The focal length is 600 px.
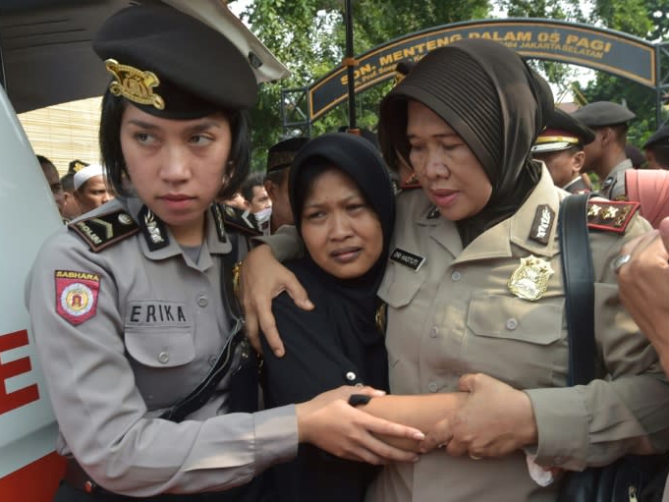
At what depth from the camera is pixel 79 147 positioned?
908 centimetres

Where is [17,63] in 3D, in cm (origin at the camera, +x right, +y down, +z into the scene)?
(-157, -93, 300)

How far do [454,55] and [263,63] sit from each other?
774 millimetres

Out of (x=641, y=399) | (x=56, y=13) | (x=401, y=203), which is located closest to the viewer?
(x=641, y=399)

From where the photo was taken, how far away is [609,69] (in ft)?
27.4

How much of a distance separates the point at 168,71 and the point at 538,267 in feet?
3.20

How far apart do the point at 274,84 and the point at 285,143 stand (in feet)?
24.9

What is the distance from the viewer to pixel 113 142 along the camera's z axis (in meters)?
1.52

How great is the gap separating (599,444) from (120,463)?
40.5 inches

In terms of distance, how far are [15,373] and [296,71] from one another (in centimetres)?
1018

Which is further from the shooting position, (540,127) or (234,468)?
(540,127)

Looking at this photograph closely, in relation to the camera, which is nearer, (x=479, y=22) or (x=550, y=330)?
(x=550, y=330)

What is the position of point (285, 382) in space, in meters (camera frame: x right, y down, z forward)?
(-0.13, 0.34, 1.54)

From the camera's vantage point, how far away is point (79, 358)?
1.24m

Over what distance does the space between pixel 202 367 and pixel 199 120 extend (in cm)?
59

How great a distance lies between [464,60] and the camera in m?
1.54

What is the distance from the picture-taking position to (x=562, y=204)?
5.04 feet

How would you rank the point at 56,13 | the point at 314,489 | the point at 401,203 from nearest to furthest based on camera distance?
the point at 314,489, the point at 401,203, the point at 56,13

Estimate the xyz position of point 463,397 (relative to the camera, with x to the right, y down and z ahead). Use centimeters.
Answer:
(30, 34, 139)

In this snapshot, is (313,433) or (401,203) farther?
(401,203)

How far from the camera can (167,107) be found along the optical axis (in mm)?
1383

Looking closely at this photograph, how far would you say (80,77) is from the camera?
325 centimetres

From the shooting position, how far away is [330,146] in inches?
67.3
